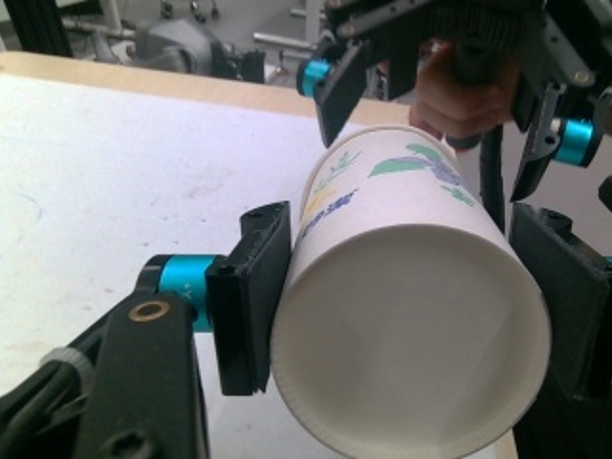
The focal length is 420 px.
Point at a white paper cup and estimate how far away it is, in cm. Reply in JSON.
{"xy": [410, 349], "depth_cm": 8.0}
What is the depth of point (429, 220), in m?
0.075
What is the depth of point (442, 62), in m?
0.226
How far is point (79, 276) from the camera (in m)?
0.254
